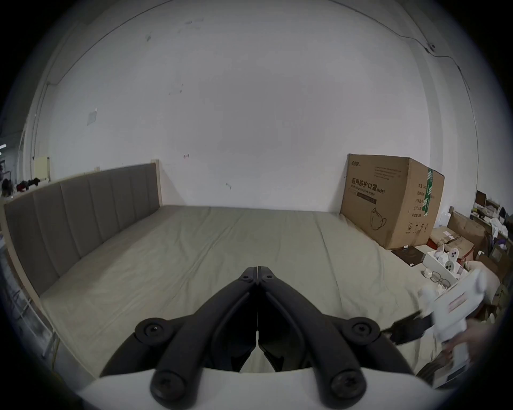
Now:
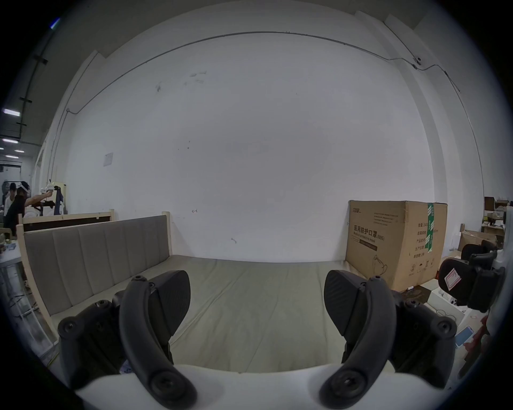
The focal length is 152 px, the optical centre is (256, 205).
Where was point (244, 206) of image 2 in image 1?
[241, 149]
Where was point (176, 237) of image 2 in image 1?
[166, 187]
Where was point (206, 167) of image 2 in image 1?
[200, 109]
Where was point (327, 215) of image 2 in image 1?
[326, 165]
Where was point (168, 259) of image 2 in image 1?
[159, 210]
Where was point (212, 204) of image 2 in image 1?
[206, 148]
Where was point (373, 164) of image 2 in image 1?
[374, 124]
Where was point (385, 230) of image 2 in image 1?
[386, 184]
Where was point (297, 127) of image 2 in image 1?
[300, 75]
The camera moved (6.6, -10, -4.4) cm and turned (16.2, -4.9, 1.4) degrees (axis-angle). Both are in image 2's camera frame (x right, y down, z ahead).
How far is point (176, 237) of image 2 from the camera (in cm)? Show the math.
In image 1: (166, 187)
Lens distortion: too large to triangulate
Estimated depth ≈ 120.8 cm
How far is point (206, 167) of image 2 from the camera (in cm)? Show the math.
In image 1: (200, 109)
Lens distortion: too large to triangulate
Estimated depth ≈ 117.6 cm
